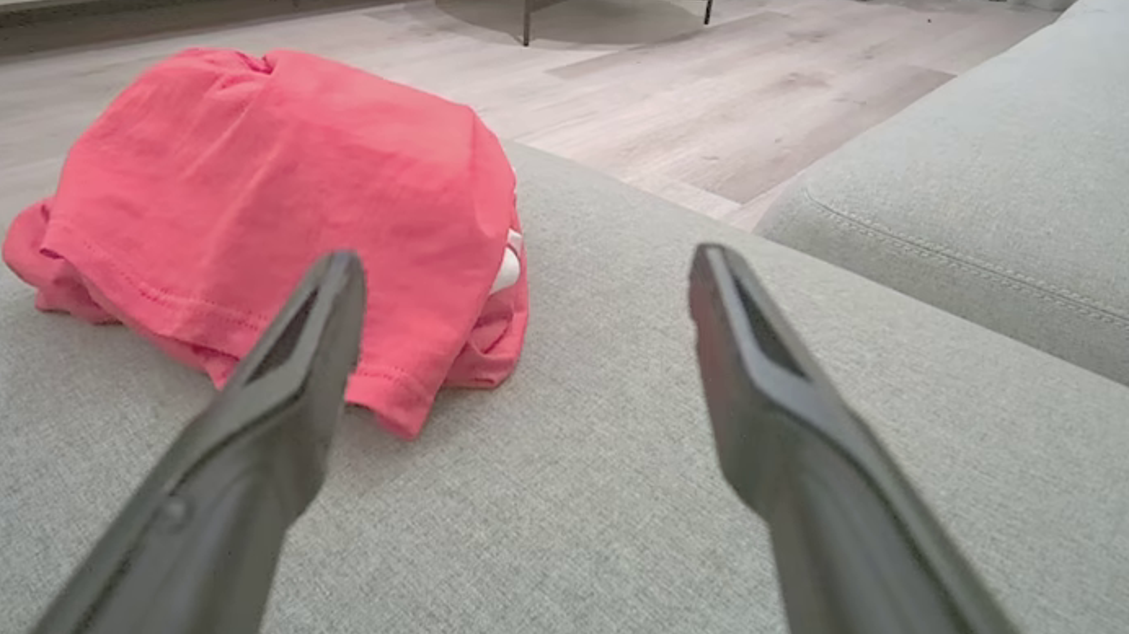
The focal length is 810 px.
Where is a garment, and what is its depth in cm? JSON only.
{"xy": [256, 163], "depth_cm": 32.7}
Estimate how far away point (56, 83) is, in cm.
174.8
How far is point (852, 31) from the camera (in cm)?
261.2
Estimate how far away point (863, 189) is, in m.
0.619
